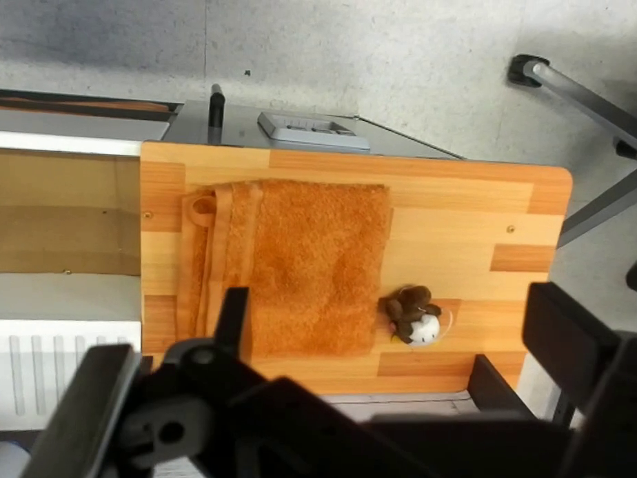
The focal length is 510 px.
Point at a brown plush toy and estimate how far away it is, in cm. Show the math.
Location: (407, 304)
Opposite edges: (391, 324), (430, 300)
Size in pixels = √((430 - 391)² + (324 - 300)²) = 46 px
True size ≈ 4.3 cm
Depth = focal length × true size / size in pixels = 510 × 4.3 / 46 = 47.7 cm
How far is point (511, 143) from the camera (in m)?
1.08
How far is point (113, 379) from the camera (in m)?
0.10
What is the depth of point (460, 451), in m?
0.09
